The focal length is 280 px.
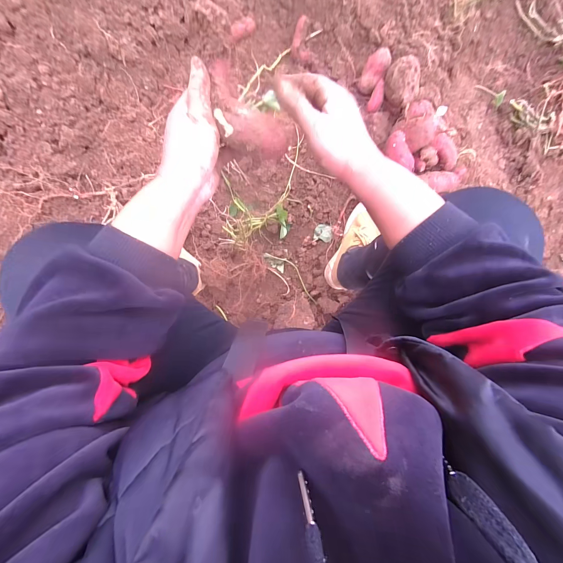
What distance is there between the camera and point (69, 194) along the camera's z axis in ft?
2.14

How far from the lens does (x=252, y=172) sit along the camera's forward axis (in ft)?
2.51

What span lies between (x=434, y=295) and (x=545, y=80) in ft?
3.54

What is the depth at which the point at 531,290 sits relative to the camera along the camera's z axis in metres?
0.23

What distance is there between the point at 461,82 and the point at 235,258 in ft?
2.88

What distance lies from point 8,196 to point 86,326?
2.163 ft

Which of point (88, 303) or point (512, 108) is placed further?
point (512, 108)

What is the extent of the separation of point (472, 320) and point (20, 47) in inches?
41.29

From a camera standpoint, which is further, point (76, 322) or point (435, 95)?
point (435, 95)

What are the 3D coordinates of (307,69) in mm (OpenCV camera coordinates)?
(72, -591, 767)

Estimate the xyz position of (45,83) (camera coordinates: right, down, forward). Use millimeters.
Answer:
(-544, -455, 635)

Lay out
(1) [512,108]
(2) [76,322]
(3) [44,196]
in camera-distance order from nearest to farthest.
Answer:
(2) [76,322] < (3) [44,196] < (1) [512,108]

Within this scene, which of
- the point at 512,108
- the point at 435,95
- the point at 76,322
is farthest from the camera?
the point at 512,108

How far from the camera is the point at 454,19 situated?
2.624 feet

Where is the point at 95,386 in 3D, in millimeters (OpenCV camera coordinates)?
(-140, 79, 207)

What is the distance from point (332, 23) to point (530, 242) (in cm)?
79.3

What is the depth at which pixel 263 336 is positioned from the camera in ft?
1.06

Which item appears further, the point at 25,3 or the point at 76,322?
the point at 25,3

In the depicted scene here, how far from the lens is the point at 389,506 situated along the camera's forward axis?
10.1cm

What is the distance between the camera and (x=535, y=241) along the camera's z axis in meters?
0.31

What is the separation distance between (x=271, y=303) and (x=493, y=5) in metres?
1.16

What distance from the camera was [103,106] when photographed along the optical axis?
68.8cm

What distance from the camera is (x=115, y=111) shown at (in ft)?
2.29
